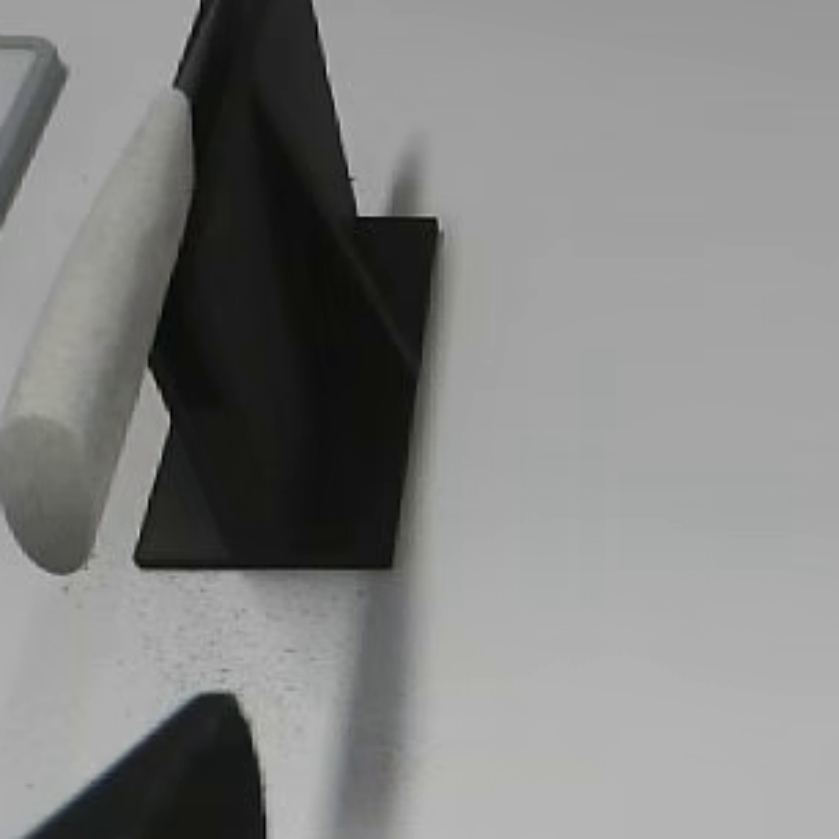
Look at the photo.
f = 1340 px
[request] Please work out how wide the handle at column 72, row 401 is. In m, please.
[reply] 0.023 m
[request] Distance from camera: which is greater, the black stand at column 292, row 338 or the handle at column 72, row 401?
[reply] The black stand
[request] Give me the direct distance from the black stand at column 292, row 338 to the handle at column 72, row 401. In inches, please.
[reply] 5.8 in
